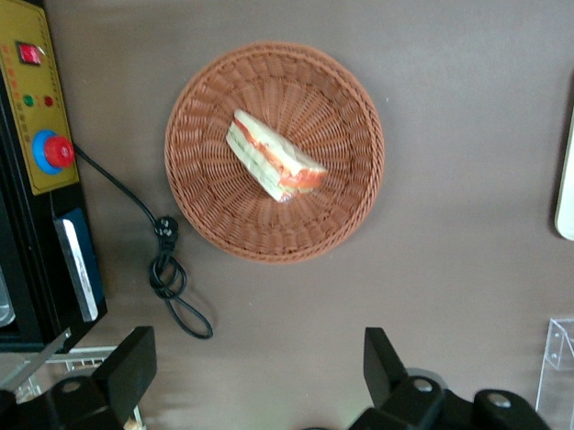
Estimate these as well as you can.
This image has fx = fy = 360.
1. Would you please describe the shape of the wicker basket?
The wicker basket is round.
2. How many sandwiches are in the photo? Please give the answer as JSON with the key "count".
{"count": 1}
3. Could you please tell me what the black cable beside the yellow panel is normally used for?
It is normally used to supply electrical power to a device.
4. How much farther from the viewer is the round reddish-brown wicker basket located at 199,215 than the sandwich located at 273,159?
9.1 centimetres
